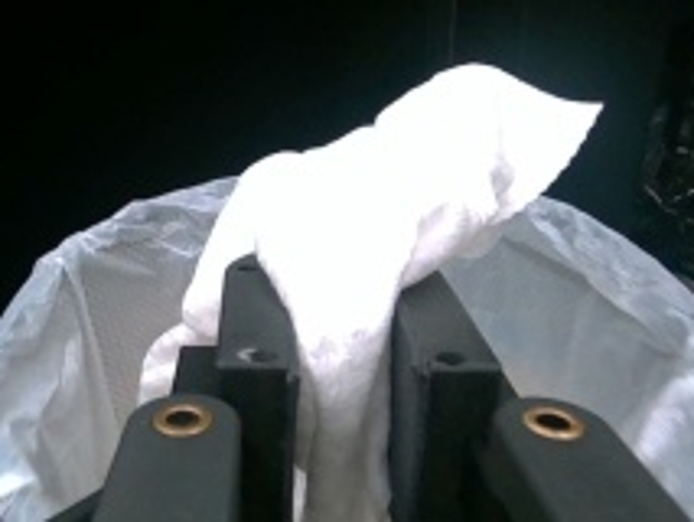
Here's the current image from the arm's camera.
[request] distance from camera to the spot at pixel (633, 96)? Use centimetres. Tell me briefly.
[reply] About 166 cm from the camera.
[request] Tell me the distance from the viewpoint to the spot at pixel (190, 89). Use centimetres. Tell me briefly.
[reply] The spot at pixel (190, 89) sits about 132 cm away.
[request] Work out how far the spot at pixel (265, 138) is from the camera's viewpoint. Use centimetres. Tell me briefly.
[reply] Close to 149 cm.
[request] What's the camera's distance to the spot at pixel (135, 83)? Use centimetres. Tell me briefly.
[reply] Somewhere near 124 cm.
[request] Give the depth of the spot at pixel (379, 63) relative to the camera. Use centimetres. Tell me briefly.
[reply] Estimated at 162 cm.
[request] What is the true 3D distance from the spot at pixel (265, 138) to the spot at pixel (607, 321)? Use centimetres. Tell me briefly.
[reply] The distance is about 127 cm.
